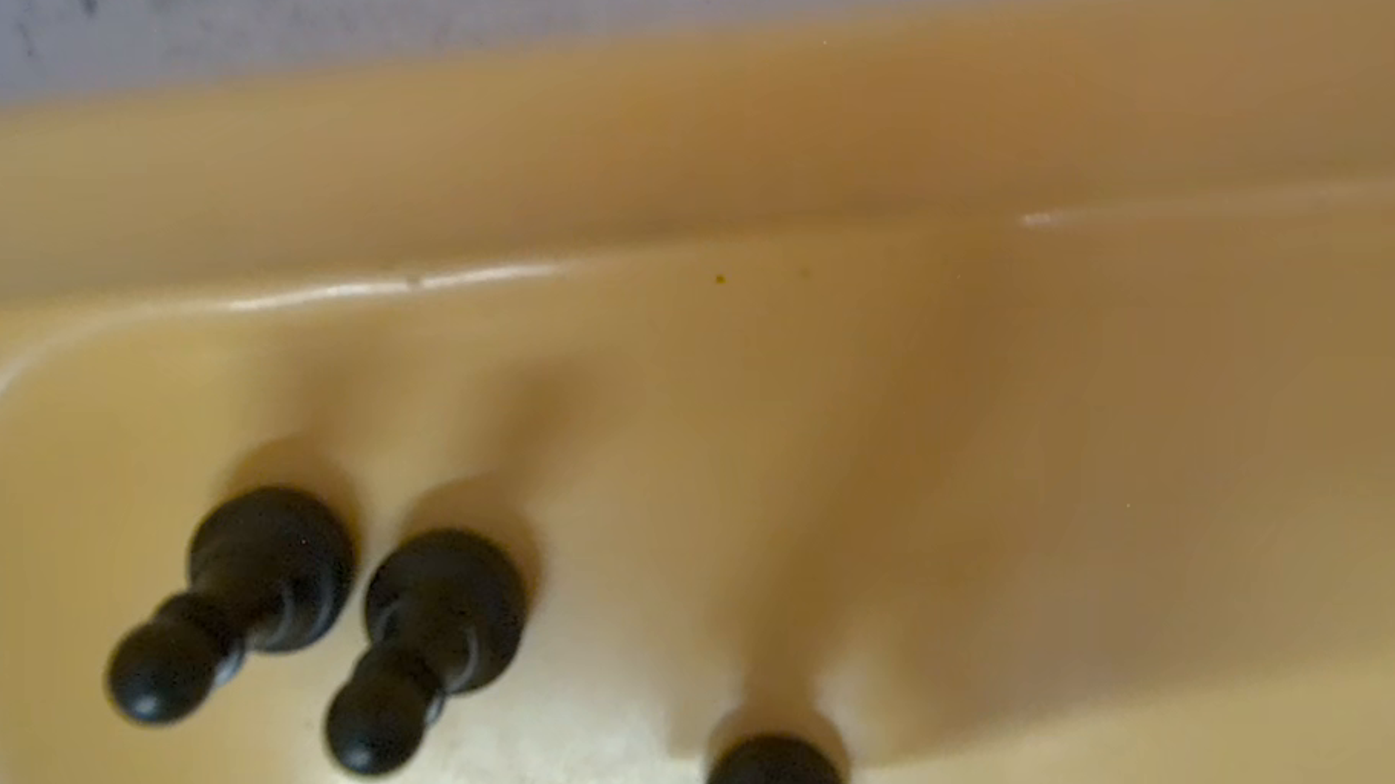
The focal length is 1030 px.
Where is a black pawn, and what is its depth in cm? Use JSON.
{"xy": [441, 597], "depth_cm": 9.8}
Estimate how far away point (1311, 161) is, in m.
0.090
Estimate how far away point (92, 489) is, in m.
0.102
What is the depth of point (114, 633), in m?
0.107
